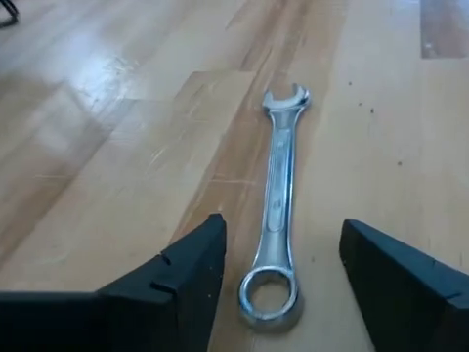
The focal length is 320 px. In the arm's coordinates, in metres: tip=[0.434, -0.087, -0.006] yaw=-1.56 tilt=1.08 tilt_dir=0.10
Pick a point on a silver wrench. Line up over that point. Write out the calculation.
Silver wrench: pixel (277, 186)
Going straight down, the gripper lands at: (286, 236)
Gap right in the picture ≈ -0.002 m
Gap up in the picture ≈ 0.022 m
Picture right, in the arm's axes = (cos(yaw), sin(yaw)) = (cos(-1.56), sin(-1.56)) = (0.011, -1.000)
Picture up, in the arm's axes = (-sin(yaw), cos(yaw)) = (1.000, 0.011)
Move = gap right × picture right + gap up × picture up = -0.002 × (0.011, -1.000) + 0.022 × (1.000, 0.011) = (0.022, 0.002) m
Goal = tip + move = (0.434, -0.087) + (0.022, 0.002) = (0.456, -0.085) m
Distance to move = √(0.022² + 0.002²) = 0.022 m
Lined up to begin with (within 0.02 m)? 0.022 ≥ 0.02, so no
